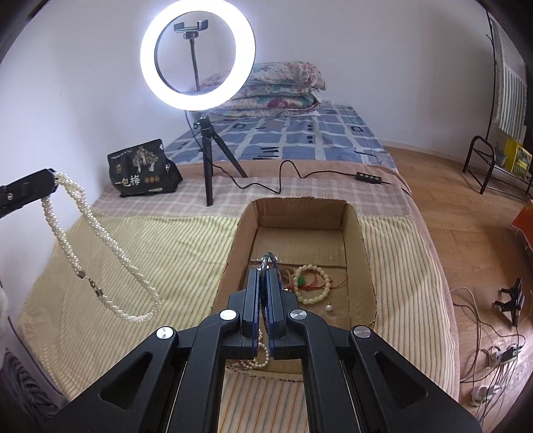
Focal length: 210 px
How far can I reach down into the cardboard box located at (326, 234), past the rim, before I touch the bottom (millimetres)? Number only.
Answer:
53
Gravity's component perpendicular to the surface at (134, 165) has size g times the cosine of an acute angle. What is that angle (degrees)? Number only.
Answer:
72
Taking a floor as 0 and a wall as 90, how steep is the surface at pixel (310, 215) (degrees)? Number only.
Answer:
78
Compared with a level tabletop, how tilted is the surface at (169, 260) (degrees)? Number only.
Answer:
0
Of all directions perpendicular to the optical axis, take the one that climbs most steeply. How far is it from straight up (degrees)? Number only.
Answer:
41
